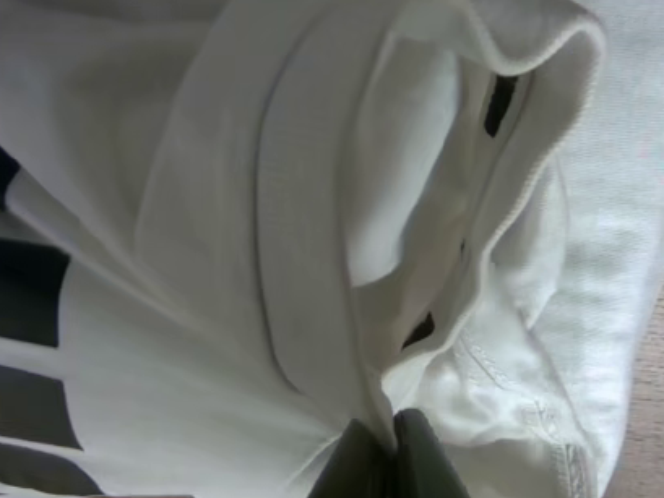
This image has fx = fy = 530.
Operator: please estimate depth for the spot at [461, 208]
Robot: 137mm
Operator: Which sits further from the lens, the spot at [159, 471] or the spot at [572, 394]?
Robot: the spot at [159, 471]
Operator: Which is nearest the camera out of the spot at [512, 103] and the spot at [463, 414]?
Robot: the spot at [512, 103]
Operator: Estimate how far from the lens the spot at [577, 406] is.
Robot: 165mm
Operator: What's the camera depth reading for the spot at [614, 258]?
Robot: 145mm
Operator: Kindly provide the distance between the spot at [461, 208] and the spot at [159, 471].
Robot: 139mm
